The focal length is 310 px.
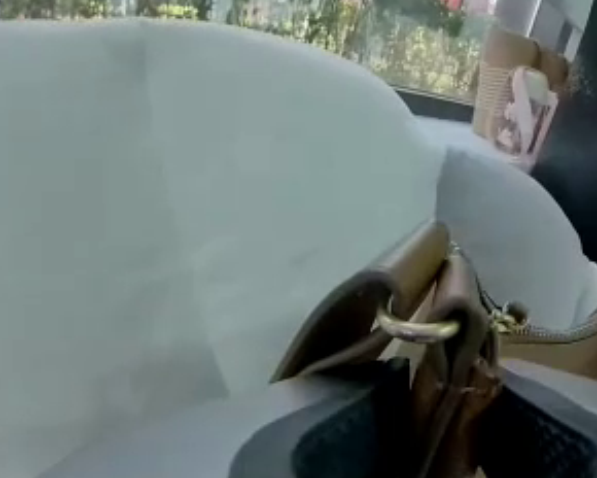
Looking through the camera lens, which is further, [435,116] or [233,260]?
[435,116]

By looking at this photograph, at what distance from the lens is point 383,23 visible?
1.860 feet

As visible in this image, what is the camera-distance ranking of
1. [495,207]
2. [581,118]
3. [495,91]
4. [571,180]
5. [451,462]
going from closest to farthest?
1. [451,462]
2. [495,207]
3. [581,118]
4. [571,180]
5. [495,91]

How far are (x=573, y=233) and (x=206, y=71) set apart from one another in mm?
388

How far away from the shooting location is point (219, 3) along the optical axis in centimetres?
48.4

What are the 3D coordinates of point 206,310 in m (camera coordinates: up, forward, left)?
(-0.039, 0.185, 0.052)

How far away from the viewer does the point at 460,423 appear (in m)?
0.08

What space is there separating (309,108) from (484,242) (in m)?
0.19

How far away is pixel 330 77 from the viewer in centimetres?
20.8

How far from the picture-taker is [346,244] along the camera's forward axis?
0.21 metres

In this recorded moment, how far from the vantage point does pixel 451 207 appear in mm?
256

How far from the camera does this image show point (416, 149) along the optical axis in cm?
23.8

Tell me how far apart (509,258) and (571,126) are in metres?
0.35

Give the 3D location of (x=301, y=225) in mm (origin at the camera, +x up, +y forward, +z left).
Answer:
(8, 202, -2)

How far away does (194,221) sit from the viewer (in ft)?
0.60

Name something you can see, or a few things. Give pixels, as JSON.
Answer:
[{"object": "small metal ring", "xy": [418, 326]}]

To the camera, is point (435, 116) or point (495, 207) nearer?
point (495, 207)

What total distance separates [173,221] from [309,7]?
54.9cm
